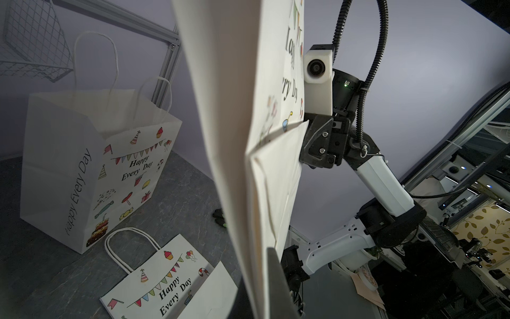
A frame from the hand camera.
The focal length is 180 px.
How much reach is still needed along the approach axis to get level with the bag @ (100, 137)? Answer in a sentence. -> The bag @ (100, 137) lies ahead of the gripper tips, along the gripper axis, by 0.209 meters.
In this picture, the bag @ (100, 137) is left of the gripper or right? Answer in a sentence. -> The bag @ (100, 137) lies to the gripper's left.
